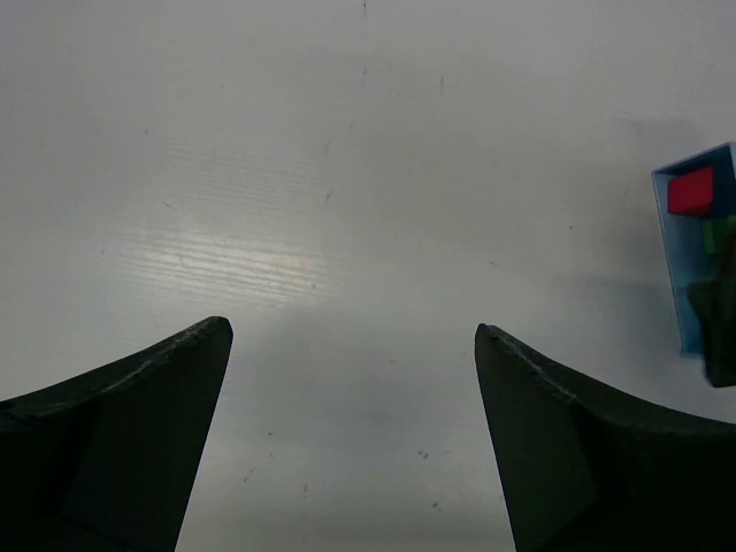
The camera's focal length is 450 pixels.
Q: Hey, how wide's the red block?
A: 1.4 inches, roughly.
Q: What distance separates the red block from the camera?
A: I'd estimate 14.3 inches.
